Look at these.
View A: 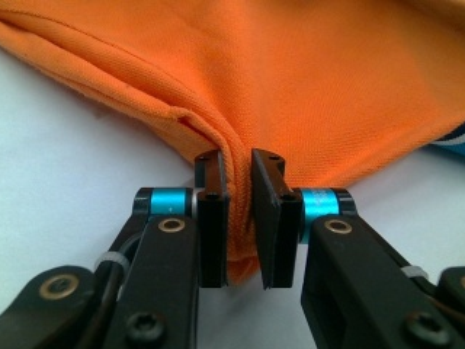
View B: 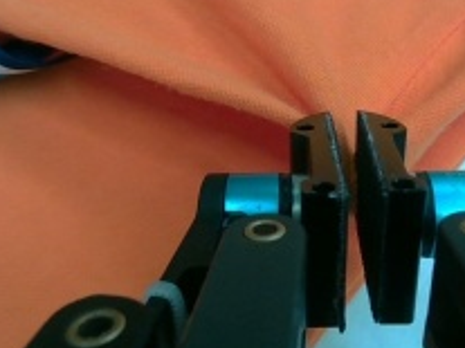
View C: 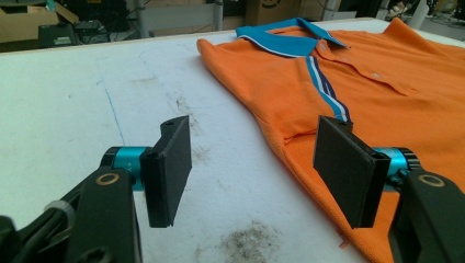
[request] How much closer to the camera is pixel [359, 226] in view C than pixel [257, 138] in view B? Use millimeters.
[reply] 64
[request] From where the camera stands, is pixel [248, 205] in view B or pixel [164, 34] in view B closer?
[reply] pixel [248, 205] in view B
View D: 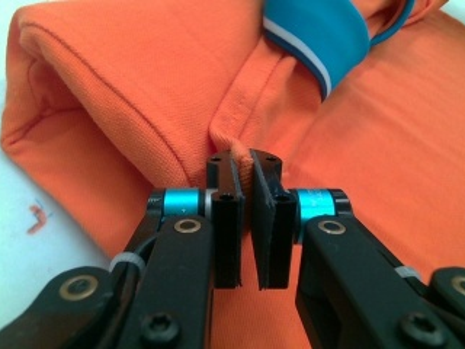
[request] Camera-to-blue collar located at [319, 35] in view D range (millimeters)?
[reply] 158
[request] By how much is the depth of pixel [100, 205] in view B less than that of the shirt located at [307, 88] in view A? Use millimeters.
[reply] 27
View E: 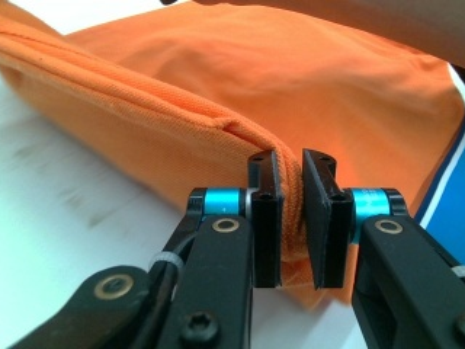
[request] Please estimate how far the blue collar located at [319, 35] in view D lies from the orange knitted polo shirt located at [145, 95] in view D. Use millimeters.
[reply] 101
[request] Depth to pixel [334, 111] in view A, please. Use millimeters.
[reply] 151
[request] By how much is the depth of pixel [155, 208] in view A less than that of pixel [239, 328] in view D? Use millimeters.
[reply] 24
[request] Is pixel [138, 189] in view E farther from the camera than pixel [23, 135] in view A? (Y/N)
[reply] Y
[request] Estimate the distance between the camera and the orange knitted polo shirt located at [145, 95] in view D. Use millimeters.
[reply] 99
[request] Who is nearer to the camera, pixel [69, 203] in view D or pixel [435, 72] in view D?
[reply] pixel [69, 203] in view D
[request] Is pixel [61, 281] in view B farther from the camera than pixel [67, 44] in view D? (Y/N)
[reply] Y
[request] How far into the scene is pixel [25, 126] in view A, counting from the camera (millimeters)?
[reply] 122
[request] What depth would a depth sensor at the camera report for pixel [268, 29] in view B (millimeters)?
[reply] 150
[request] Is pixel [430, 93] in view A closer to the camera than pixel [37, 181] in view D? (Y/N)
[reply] N
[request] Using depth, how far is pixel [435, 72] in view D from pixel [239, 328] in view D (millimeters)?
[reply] 272
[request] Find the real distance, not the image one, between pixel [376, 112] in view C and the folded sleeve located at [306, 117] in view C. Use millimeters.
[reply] 88
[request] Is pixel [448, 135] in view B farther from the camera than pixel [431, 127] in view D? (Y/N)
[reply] N
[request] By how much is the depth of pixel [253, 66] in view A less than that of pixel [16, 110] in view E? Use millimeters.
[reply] 78
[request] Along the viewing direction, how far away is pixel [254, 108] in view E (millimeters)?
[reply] 233
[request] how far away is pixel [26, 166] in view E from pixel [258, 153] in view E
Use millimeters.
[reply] 147
